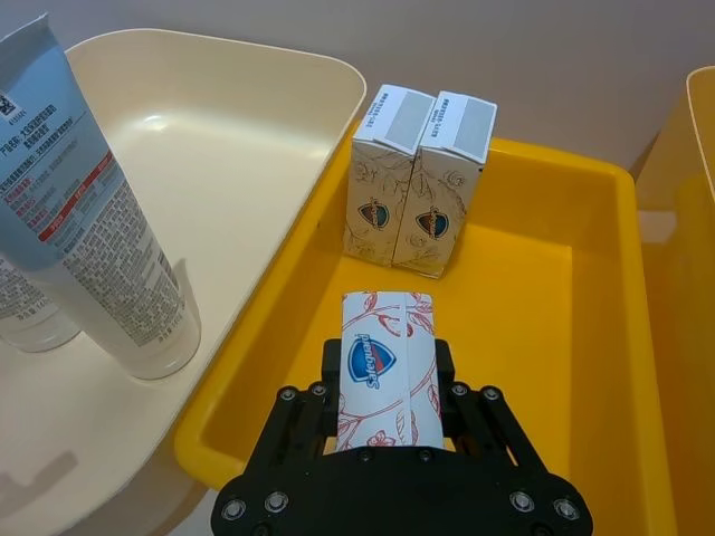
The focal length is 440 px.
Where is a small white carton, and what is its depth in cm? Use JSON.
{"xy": [385, 140], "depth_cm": 23.1}
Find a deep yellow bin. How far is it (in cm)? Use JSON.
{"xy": [542, 313], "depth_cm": 28.5}
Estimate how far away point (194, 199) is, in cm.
35.3
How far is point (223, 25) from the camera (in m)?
0.355
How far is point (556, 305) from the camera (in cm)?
28.9
